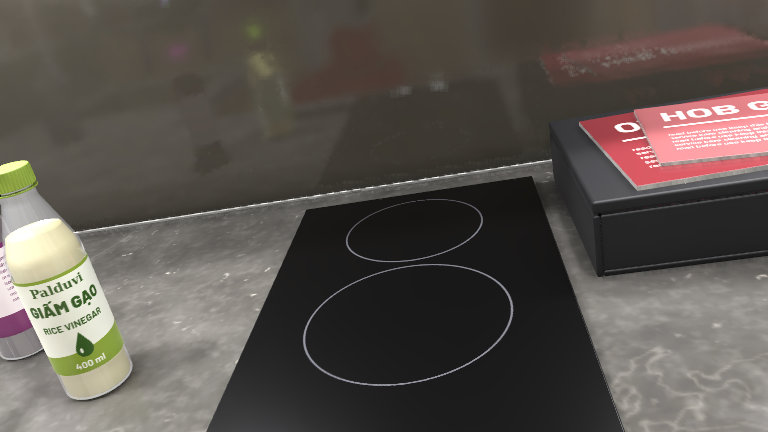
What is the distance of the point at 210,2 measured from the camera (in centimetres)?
82.4

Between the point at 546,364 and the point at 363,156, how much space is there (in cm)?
46.9

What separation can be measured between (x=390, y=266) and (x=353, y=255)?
5.8cm

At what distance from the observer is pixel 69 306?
541 millimetres

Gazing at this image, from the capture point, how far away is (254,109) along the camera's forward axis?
87.8 centimetres

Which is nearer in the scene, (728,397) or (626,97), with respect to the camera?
(728,397)

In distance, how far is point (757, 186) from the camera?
55.1cm

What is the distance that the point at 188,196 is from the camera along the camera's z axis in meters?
0.939

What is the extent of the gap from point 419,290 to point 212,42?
446 mm

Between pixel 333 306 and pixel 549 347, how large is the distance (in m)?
0.216

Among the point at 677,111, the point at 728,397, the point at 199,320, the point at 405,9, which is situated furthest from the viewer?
the point at 405,9

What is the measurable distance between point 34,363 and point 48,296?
0.165 meters

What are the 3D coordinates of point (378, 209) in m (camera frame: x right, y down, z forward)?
(-0.007, -0.008, 0.830)

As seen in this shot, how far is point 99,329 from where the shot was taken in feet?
1.845

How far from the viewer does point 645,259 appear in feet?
1.923

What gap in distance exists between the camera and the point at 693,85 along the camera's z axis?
0.822 meters

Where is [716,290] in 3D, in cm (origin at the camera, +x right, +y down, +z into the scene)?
(27.7, 6.2, 54.6)

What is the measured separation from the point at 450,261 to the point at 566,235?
0.413 feet

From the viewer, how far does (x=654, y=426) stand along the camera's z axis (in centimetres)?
42.5

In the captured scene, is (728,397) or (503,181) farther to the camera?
(503,181)

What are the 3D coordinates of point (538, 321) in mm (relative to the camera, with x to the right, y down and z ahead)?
(129, 88, 545)

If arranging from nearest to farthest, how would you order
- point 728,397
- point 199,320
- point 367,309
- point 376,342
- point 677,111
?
point 728,397 < point 376,342 < point 367,309 < point 199,320 < point 677,111

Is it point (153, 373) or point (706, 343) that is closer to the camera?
point (706, 343)
